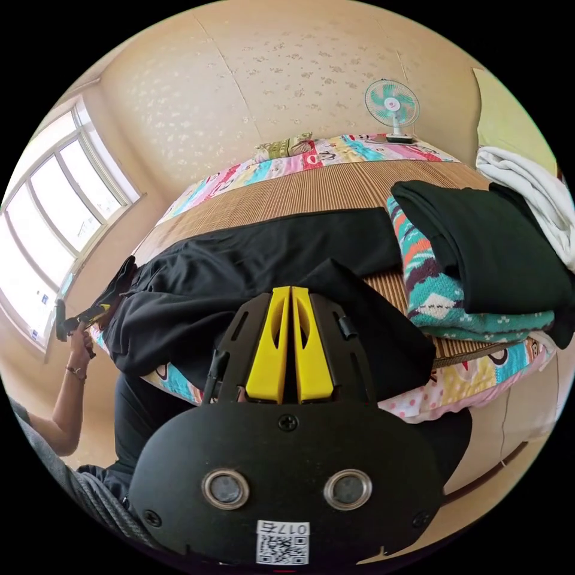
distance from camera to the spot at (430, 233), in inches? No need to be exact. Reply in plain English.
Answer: Around 7 in.
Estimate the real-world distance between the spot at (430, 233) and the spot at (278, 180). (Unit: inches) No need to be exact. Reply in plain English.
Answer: Straight line: 28 in.
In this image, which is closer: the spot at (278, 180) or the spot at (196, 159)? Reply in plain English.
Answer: The spot at (278, 180), by the look of it.
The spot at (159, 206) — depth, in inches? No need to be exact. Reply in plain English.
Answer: The depth is 53 in.
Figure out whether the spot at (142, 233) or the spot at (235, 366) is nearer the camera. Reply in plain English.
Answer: I'd say the spot at (235, 366).
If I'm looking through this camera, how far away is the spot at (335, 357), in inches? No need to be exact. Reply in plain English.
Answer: The camera is 3 in from the spot at (335, 357).
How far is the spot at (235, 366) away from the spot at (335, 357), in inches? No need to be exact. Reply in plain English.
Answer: Somewhere around 2 in.
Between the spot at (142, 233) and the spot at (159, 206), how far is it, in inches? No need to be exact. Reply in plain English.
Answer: Around 15 in, point to point.
